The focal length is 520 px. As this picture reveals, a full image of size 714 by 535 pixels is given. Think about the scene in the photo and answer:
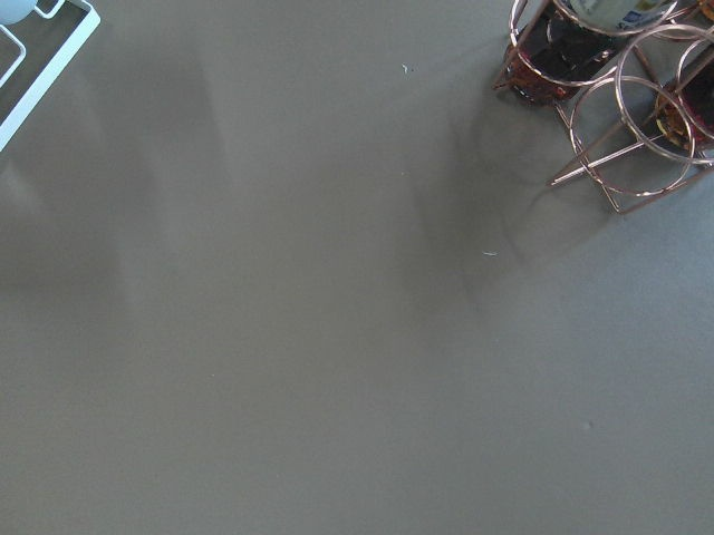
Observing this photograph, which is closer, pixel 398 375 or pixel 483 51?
pixel 398 375

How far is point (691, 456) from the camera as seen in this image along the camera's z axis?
367mm

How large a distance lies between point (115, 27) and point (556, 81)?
337 millimetres

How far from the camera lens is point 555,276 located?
387 mm

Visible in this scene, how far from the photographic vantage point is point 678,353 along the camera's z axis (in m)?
0.380

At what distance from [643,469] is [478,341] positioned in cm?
14.5

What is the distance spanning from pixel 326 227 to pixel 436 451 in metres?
0.178

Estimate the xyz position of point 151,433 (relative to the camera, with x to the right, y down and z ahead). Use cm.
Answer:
(-14.0, 11.1, 35.3)

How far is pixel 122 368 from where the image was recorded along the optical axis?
360mm

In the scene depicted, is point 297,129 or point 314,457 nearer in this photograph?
point 314,457

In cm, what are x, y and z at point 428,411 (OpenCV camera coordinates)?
(5.0, 9.9, 36.4)

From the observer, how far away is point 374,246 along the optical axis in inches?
15.14

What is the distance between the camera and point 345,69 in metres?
0.410

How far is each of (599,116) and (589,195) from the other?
0.222 ft

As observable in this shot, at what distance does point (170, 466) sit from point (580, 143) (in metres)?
0.384

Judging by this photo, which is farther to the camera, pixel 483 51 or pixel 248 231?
pixel 483 51

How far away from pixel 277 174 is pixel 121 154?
118 millimetres

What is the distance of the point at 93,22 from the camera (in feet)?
1.323

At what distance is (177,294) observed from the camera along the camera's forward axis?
1.218ft

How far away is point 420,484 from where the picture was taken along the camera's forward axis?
0.355 m

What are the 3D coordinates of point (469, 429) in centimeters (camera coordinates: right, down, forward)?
(7.8, 11.2, 36.3)
